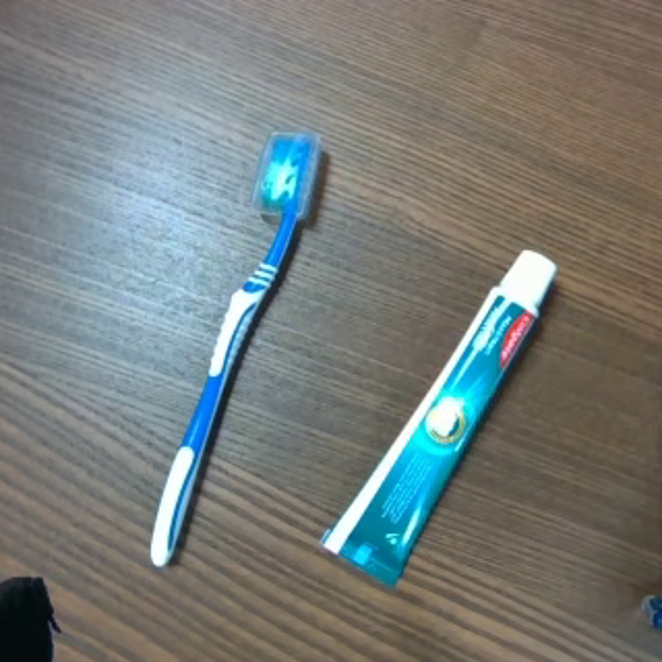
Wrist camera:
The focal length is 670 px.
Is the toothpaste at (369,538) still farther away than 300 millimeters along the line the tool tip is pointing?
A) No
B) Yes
A) No
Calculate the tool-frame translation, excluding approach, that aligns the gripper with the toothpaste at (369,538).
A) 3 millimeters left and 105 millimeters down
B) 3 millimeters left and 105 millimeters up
A) 3 millimeters left and 105 millimeters down
